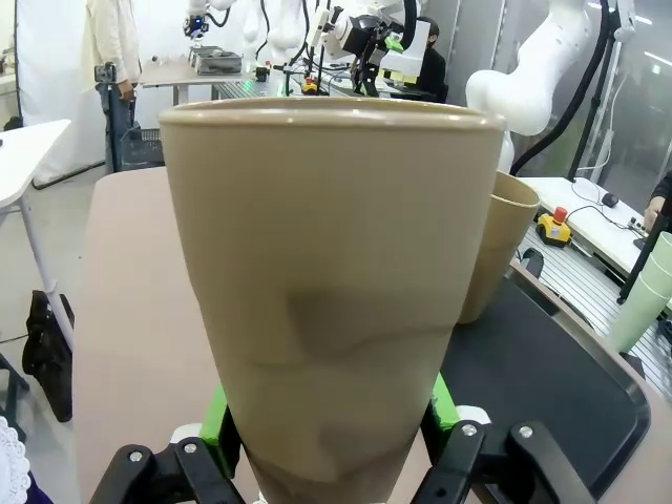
Weighing the point at x=417, y=333 against the point at x=326, y=84 for camera distance, the nearer is the point at x=417, y=333.
The distance from the camera to the point at x=404, y=487 exceeds that to the point at x=350, y=307 by 18 cm.
The scene depth at the point at x=249, y=359 is 8 cm.
Along the camera's viewing axis, the point at x=389, y=418 is 9 cm out.
